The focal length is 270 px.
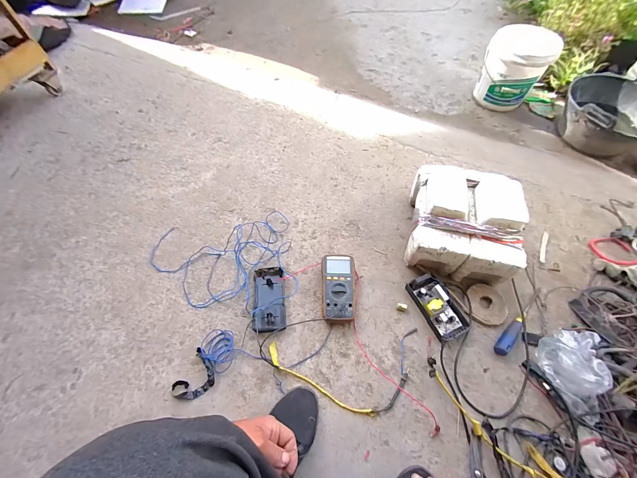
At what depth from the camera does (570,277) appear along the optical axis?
0.82 metres

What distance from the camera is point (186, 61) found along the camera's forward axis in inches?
55.53

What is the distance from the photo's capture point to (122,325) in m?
0.69

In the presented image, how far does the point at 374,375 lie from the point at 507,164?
36.22 inches

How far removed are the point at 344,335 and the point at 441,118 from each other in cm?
108.4

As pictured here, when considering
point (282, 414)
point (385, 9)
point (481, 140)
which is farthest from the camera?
point (385, 9)

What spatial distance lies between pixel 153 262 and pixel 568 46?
187.9cm

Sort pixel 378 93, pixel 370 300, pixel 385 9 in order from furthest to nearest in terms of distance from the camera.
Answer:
pixel 385 9 → pixel 378 93 → pixel 370 300

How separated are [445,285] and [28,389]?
1.05 meters

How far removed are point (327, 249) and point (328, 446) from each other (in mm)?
481

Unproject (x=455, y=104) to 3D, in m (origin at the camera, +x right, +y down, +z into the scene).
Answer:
(0.644, -0.634, 1.276)

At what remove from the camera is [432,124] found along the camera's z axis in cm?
120.6

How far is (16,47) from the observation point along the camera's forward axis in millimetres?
1038

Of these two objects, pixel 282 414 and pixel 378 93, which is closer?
pixel 282 414

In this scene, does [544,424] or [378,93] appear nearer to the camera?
[544,424]

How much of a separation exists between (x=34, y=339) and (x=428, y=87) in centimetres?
172.1

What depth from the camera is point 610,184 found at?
920mm

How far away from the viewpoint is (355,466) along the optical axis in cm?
55.9

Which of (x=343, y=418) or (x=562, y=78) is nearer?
(x=343, y=418)

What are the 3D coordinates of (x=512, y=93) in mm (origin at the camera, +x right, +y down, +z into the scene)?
(828, -618, 1155)

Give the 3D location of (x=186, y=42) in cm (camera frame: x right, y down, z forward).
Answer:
(-76.9, -114.5, 158.2)

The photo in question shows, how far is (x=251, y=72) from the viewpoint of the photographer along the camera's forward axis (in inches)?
52.48

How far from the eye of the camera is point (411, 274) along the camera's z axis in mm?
804
